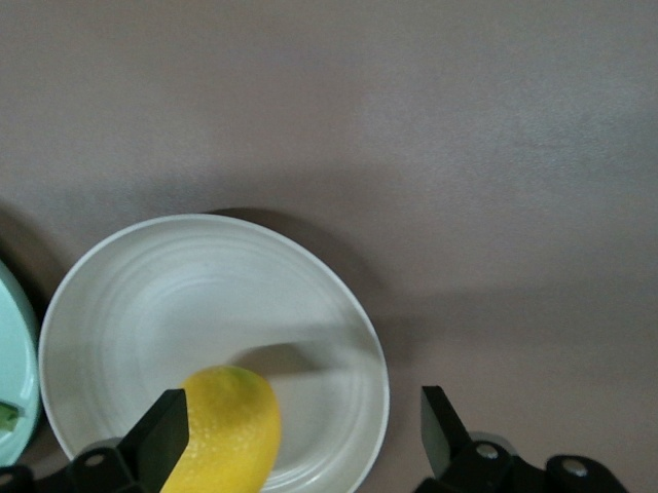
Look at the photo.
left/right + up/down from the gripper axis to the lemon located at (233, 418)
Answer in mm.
35 mm left, 22 mm down.

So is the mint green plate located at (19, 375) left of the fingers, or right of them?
Left.

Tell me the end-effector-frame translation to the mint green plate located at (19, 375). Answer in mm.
181 mm left, 28 mm down, 78 mm forward.

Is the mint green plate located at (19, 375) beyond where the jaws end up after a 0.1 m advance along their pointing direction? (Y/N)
N.

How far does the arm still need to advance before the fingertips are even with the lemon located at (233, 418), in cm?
1.9 cm.

